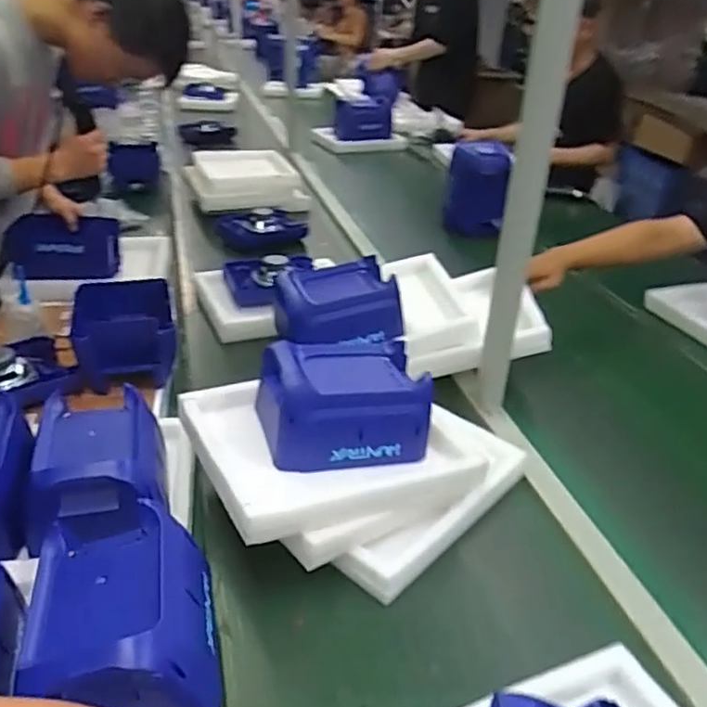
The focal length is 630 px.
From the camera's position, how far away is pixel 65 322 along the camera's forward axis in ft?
4.611

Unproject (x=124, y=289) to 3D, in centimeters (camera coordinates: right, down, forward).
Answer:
(-44.5, -12.1, 123.9)

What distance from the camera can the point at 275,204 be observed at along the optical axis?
2041 mm

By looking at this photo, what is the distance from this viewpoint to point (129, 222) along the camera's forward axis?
1.904 meters

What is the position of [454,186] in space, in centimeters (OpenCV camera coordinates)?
(30.2, -49.4, 196.0)

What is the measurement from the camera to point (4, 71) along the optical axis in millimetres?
1253

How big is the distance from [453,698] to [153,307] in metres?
0.862

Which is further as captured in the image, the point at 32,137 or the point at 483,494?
the point at 32,137

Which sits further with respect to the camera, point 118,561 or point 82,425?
point 82,425

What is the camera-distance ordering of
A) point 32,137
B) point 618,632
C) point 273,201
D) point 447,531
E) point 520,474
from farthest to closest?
point 273,201 → point 32,137 → point 520,474 → point 447,531 → point 618,632

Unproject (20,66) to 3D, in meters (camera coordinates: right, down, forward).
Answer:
(-0.663, -0.565, 1.305)

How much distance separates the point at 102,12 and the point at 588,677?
1.435 meters

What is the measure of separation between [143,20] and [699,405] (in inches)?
52.06

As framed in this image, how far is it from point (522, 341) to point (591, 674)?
617mm

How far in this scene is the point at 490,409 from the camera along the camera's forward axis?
116.0 cm

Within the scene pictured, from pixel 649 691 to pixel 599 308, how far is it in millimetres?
983

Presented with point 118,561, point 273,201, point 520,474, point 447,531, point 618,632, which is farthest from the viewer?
point 273,201

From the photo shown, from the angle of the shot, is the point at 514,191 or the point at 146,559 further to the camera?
the point at 514,191

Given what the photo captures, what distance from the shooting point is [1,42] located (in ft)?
4.089

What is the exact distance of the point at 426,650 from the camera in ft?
2.473

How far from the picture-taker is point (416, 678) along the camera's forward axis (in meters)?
0.717

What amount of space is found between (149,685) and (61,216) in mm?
1313

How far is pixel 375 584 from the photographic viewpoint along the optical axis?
30.20 inches
